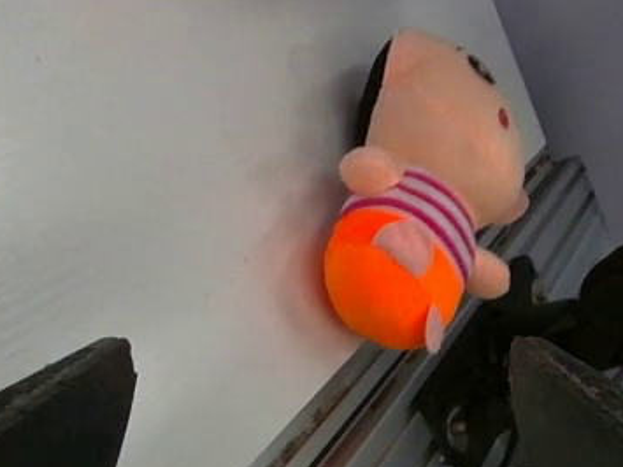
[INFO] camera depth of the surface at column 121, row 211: 28.6 cm
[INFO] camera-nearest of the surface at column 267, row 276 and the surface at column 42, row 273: The surface at column 42, row 273
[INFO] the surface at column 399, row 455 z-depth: 38.3 cm
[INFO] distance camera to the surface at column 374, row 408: 38.7 cm
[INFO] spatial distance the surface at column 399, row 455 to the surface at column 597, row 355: 13.4 cm
